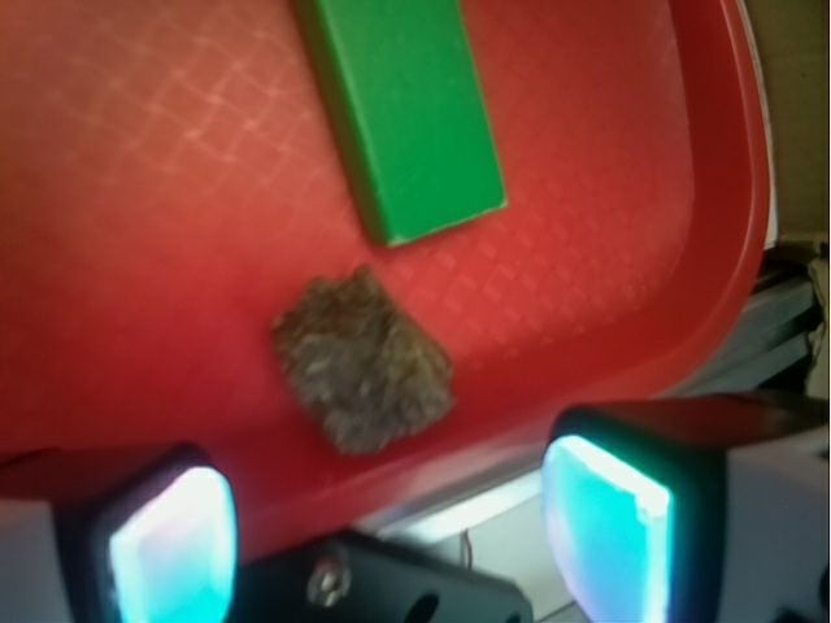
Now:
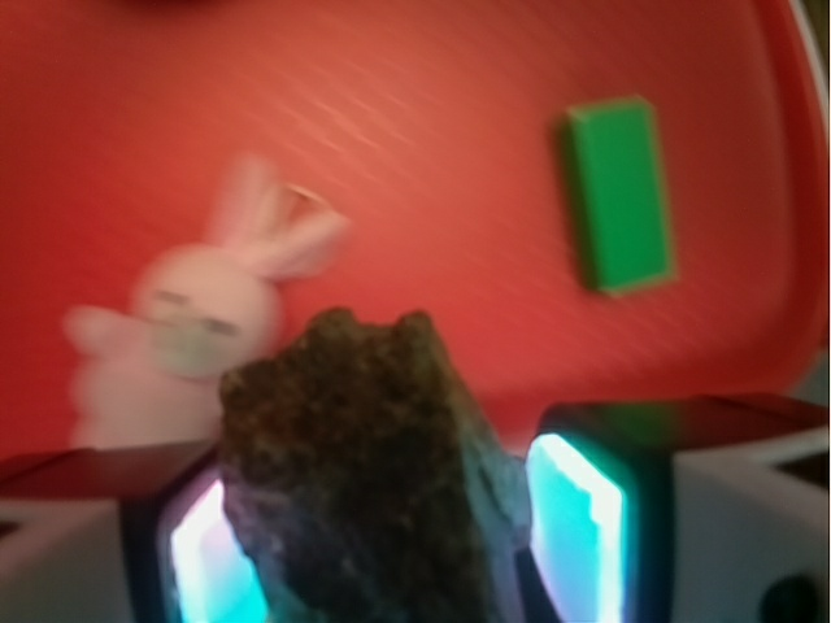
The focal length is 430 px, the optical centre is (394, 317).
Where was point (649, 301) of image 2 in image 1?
[485, 254]
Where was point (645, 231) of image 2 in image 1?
[449, 134]
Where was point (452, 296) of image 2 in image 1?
[133, 275]
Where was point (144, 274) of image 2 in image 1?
out of view
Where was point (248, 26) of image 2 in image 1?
out of view
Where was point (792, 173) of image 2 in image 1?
[679, 56]
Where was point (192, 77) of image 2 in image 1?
out of view
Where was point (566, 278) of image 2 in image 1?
[341, 227]
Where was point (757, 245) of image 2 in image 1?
[638, 161]
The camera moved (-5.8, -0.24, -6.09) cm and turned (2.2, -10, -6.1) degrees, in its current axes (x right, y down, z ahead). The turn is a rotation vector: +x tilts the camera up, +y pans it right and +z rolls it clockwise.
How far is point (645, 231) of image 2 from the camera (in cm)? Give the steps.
In image 1: (449, 134)
Lens distortion: small
With the camera's turn undone = (449, 134) rotated by (-2.2, 10, 6.1) degrees = (545, 157)
Shift in x = 545 - 645 = -100 px
Pixels from centre = 545 - 394 = 151 px
Depth = (focal length * move right - pixels from centre * move ahead) / shift = (430 * (-5.8) - 151 * (-6.09)) / (-100) = (-2494 - (-919.59)) / (-100) = -1574.41 / (-100) = 15.7 cm
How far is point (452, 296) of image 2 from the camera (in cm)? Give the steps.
In image 1: (133, 275)
Lens distortion: small
With the camera's turn undone = (133, 275) rotated by (-2.2, 10, 6.1) degrees = (232, 273)
Shift in x = 232 - 452 = -220 px
Pixels from centre = 232 - 394 = -162 px
Depth = (focal length * move right - pixels from centre * move ahead) / shift = (430 * (-5.8) - (-162) * (-6.09)) / (-220) = (-2494 - 986.58) / (-220) = -3480.58 / (-220) = 15.8 cm
